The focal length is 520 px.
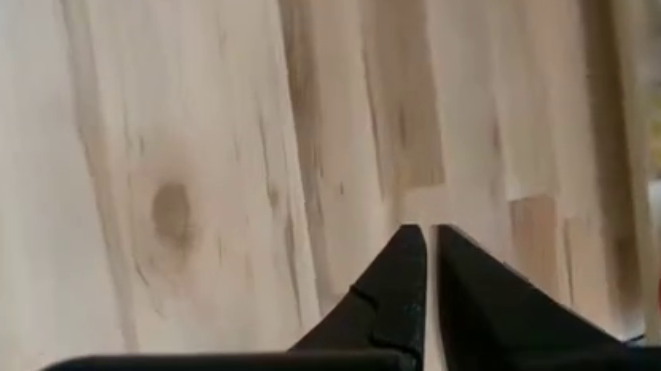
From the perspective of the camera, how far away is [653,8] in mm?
297

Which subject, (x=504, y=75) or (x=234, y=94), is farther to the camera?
(x=504, y=75)

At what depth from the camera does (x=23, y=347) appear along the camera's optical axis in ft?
0.786

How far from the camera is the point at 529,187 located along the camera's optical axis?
0.326 metres

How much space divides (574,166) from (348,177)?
166mm

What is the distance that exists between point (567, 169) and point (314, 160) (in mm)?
179

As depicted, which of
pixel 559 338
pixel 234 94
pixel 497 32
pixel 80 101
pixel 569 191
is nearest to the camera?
pixel 559 338

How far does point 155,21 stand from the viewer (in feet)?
0.819

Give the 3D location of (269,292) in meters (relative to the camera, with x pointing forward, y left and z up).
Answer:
(0.274, 0.030, -0.055)

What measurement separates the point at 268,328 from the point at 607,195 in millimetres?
249

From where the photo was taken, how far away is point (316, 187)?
27.9cm

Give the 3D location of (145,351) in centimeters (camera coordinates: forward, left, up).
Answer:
(25.6, 8.5, -7.7)

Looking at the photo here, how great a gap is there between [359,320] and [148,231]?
0.207 meters

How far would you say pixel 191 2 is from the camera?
254 millimetres

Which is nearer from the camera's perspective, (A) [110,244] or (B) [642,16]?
(A) [110,244]

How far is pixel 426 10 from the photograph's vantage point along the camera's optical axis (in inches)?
11.66

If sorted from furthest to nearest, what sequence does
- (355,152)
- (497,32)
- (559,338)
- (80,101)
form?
(497,32), (355,152), (80,101), (559,338)

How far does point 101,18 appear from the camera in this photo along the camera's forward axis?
0.242 metres

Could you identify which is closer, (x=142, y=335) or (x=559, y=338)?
(x=559, y=338)

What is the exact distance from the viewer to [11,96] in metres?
0.233

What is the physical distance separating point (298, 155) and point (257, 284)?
6.9 cm

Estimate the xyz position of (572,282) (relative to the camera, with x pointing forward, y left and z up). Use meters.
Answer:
(0.342, -0.166, -0.067)

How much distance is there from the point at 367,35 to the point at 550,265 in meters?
0.193
